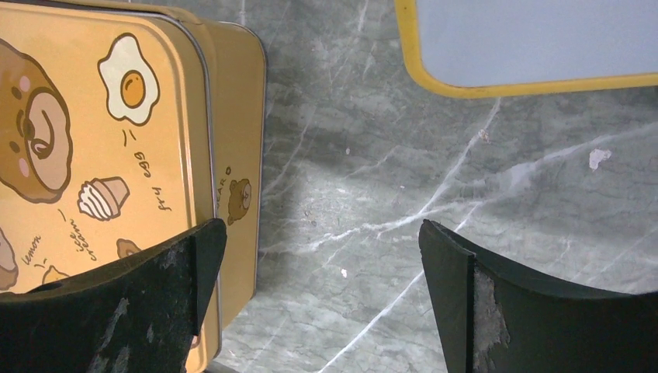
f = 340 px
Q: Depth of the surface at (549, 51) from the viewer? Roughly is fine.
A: Around 0.11m.
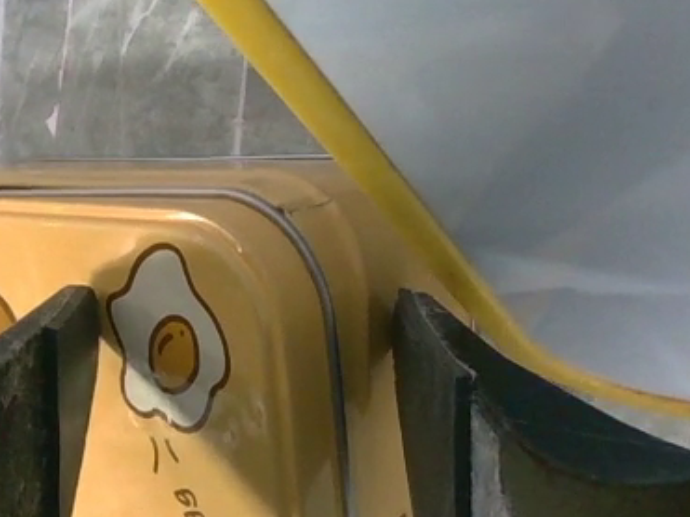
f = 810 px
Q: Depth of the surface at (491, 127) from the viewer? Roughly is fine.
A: Around 0.17m.
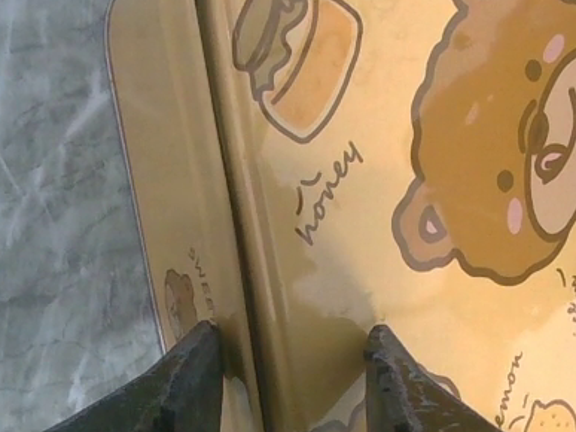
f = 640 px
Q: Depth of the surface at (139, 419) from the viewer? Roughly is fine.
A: Around 0.09m.
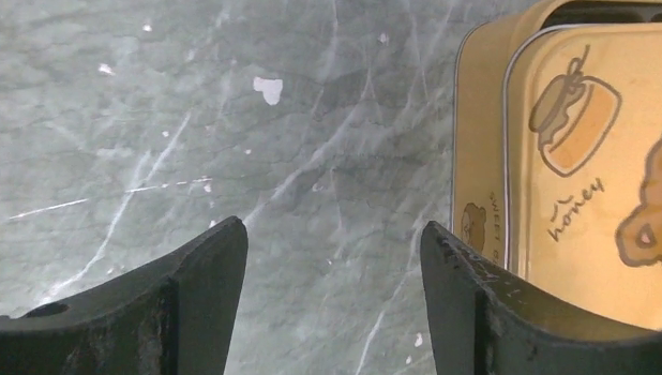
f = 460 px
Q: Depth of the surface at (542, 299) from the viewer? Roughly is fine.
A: Around 0.08m.
